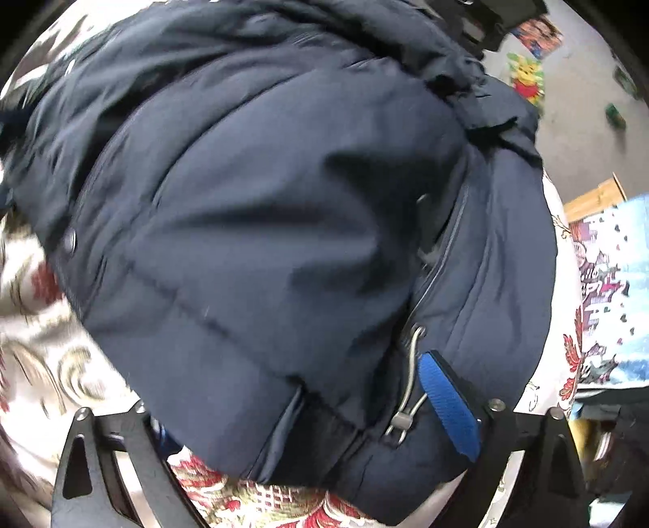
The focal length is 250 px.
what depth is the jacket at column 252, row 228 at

About 8 centimeters.

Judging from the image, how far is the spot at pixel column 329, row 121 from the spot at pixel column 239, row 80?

It's about 6 centimeters.

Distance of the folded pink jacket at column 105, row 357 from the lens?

The camera can't see the folded pink jacket from here.

